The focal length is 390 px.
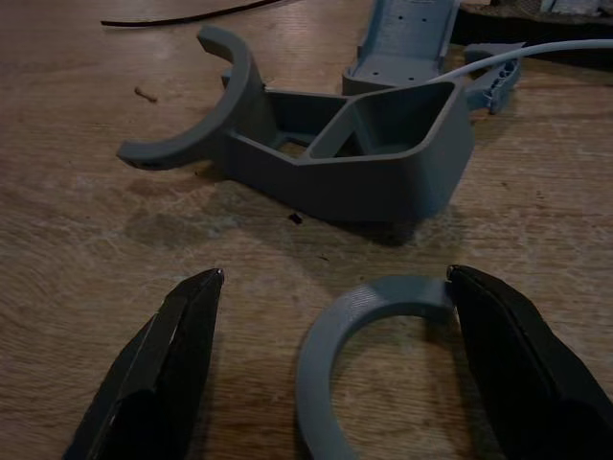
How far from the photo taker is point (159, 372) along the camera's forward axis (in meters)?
0.066

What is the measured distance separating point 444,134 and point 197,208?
92 millimetres

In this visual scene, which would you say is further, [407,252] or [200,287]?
[407,252]

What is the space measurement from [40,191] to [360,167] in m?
0.140

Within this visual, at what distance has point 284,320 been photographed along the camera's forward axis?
0.373ft

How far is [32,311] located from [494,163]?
0.554 ft

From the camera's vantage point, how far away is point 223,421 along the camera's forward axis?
97mm

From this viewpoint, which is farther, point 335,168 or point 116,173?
point 116,173

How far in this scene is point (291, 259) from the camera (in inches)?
5.04

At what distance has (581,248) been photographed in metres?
0.122

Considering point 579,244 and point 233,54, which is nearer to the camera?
point 579,244

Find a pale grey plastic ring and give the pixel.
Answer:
[368,320]

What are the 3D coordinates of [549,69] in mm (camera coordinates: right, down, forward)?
(115, -74, 184)

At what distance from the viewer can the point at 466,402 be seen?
0.094m

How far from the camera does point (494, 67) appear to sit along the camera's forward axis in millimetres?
171

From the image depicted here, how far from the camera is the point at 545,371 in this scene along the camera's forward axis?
2.64 inches

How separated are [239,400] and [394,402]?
0.039 m

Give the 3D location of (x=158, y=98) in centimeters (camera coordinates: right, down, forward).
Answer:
(-8.0, -6.9, 21.0)
